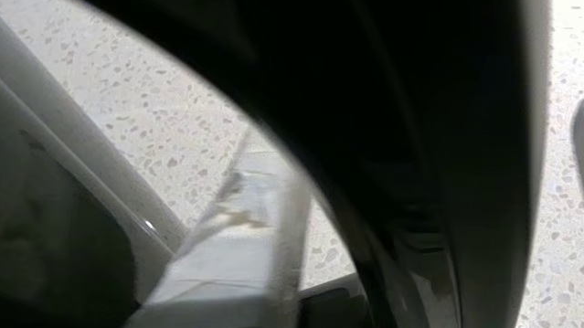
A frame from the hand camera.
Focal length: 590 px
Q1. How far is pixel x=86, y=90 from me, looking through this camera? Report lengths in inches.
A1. 11.2in

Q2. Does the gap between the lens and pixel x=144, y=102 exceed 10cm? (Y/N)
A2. Y

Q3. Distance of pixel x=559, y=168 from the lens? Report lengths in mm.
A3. 216mm

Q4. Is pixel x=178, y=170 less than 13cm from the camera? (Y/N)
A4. N

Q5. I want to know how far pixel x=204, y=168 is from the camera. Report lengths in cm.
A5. 24.9cm

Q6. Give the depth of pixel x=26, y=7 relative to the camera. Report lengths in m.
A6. 0.324m

